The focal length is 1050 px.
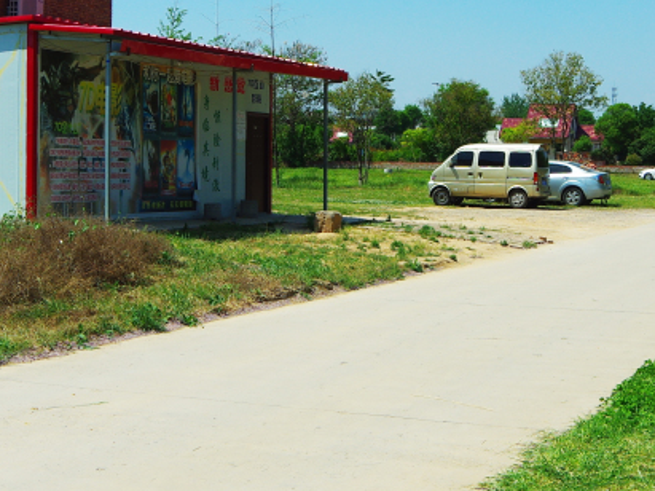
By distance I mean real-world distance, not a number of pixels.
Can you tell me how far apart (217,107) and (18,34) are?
5.10m

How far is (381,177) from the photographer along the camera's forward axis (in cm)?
5266

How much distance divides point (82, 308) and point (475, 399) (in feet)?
16.4

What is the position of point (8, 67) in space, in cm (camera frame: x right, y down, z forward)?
(-521, -293, 1748)

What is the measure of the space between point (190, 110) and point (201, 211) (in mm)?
2001

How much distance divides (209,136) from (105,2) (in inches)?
432

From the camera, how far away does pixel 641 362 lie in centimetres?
868

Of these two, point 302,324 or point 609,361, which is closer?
point 609,361

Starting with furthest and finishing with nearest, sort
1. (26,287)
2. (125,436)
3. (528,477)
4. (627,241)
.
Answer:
(627,241) > (26,287) > (125,436) > (528,477)

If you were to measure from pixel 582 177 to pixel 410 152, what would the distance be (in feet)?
143

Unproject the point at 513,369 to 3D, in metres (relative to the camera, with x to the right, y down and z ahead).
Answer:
(1.53, 1.01, 8.60)

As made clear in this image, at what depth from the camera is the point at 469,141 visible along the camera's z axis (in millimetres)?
78223

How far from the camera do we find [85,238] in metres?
12.3

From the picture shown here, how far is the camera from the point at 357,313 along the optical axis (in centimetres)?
1184

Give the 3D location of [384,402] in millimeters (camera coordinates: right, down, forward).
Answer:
(411, 1097, 7457)

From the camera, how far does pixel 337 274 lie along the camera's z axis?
14638 millimetres

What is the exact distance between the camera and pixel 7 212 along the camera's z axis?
17.5 metres

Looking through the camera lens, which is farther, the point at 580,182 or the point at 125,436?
the point at 580,182

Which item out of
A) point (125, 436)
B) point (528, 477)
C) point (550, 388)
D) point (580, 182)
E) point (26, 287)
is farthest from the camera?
point (580, 182)

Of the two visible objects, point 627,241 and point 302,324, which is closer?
point 302,324

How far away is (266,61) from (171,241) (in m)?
5.71

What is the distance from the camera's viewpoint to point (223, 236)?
724 inches

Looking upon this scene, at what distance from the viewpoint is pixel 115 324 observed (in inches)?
416
